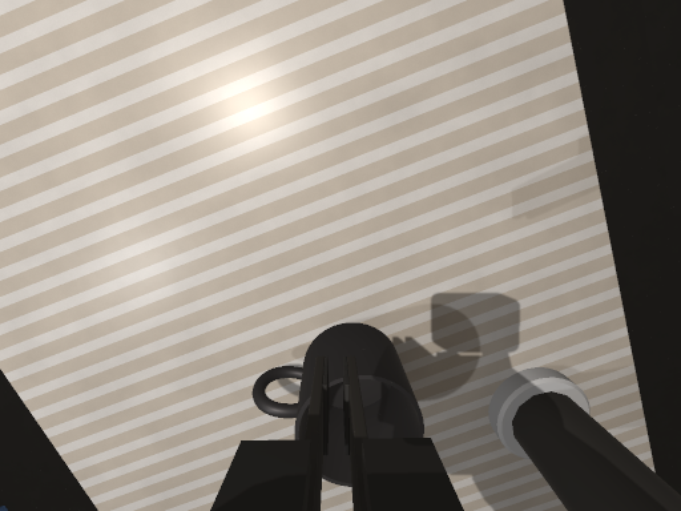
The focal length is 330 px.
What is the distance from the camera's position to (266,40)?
0.25 m

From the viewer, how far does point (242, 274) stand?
0.943 ft

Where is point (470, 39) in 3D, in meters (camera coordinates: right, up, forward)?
(0.101, 0.168, 0.254)

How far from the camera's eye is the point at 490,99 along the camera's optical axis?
264 millimetres

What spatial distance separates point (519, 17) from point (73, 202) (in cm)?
38.4

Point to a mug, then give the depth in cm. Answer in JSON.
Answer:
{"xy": [377, 395], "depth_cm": 31.4}

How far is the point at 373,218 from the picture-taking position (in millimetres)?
281

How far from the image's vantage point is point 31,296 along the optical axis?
284 millimetres

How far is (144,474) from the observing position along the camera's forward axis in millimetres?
328

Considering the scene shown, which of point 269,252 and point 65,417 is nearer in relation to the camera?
point 269,252

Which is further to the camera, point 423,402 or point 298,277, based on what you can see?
point 423,402

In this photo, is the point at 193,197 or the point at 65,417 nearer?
the point at 193,197

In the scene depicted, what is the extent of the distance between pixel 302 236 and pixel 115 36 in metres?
0.20

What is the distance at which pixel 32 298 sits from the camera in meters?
0.28

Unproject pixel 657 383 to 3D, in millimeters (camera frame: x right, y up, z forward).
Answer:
(1043, -422, 1076)

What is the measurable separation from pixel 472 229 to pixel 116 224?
0.30m

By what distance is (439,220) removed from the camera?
0.28 m

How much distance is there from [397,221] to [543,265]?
141 mm
